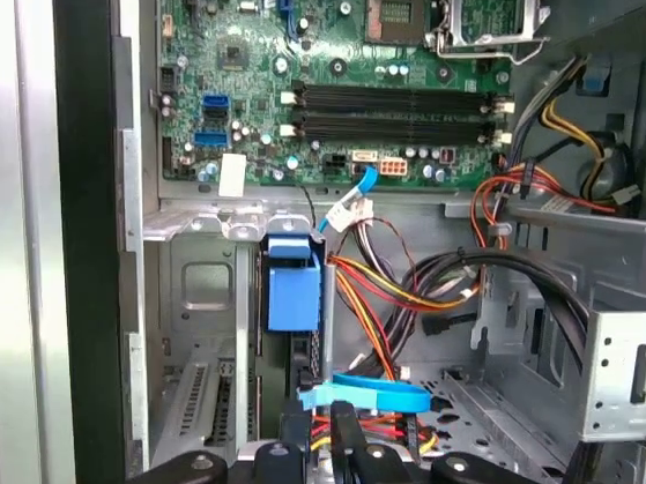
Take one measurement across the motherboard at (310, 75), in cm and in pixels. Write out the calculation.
Actual span ≈ 24.1 cm
Edges: (161, 75), (510, 75)
Apparent span = 510 - 161 = 349 px
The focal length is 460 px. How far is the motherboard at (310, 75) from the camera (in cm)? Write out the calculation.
Depth = focal length · actual span / apparent span = 460 · 24.1 / 349 = 31.8 cm
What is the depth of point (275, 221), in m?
0.183
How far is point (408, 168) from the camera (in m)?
0.323
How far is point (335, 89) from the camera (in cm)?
30.8
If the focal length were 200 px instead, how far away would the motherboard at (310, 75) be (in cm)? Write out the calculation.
Depth = focal length · actual span / apparent span = 200 · 24.1 / 349 = 13.8 cm
